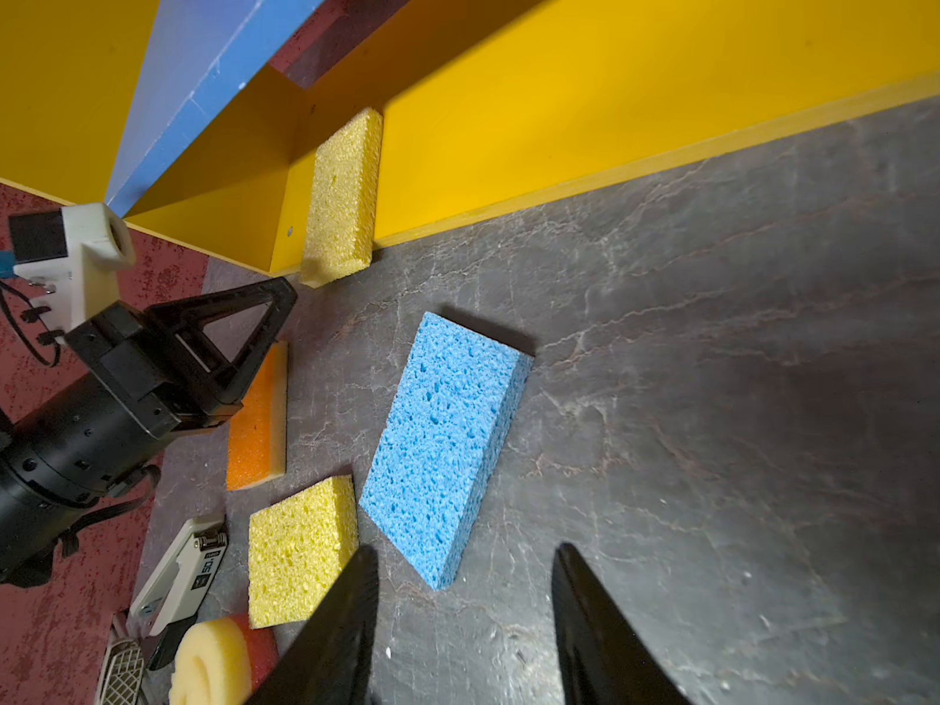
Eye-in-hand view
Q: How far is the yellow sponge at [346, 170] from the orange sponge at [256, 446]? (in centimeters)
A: 22.5
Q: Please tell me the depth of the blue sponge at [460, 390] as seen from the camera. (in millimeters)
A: 213
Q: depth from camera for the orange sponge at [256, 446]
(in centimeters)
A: 33.4
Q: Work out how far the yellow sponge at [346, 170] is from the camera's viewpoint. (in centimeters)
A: 31.1
